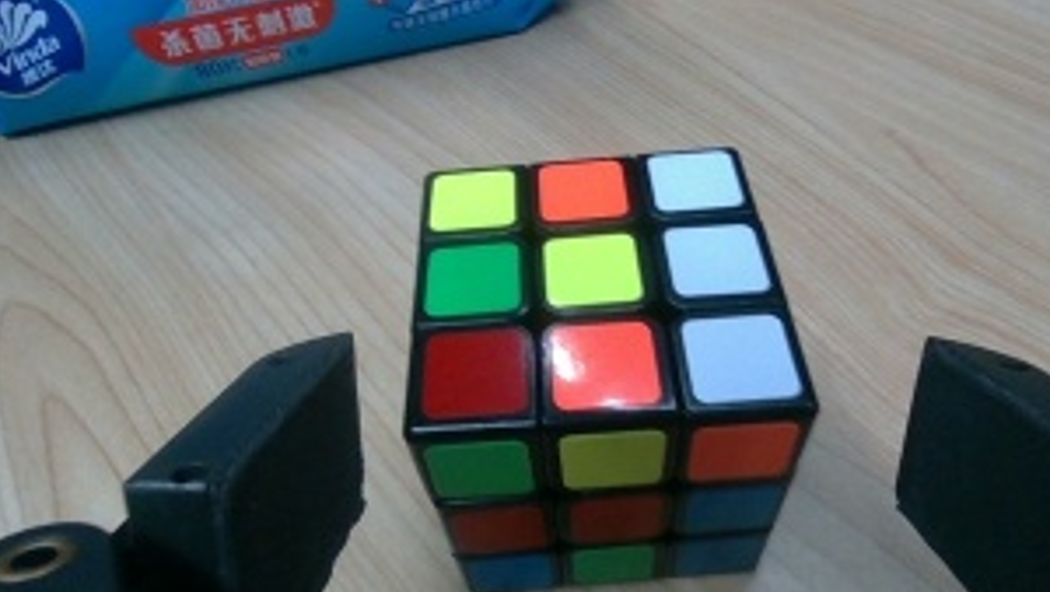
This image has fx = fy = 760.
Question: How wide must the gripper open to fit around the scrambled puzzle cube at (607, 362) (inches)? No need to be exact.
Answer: 2 inches

